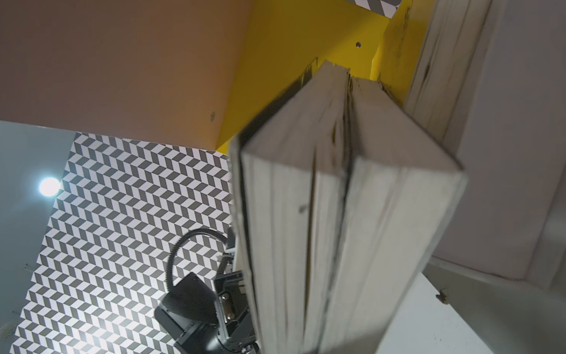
Prompt: What distance is the spot at [207, 160] from the camera at (mm)?
Response: Roughly 651 mm.

Prompt: From this vantage point, how far off is the spot at [84, 274] (mm)?
Response: Roughly 640 mm.

Prompt: Please determine how far apart the spot at [460, 106] and the spot at [68, 120] are. In mm, please.
Response: Roughly 183 mm.

Prompt: Given the spot at [68, 120] and the spot at [85, 280], return the one closer to the camera.
Response: The spot at [68, 120].

Prompt: Find the depth of the spot at [166, 193]. In mm, please.
Response: Roughly 649 mm.

Prompt: Tell me if the spot at [357, 55] is nearer to the camera than 200 mm. Return a boolean.
Response: False

Prompt: I'm checking: the spot at [460, 106] further than 61 mm from the camera? Return a boolean.
Response: True

Prompt: Any idea how far the spot at [357, 55] is from the spot at [166, 193] (mm)?
Response: Roughly 543 mm.

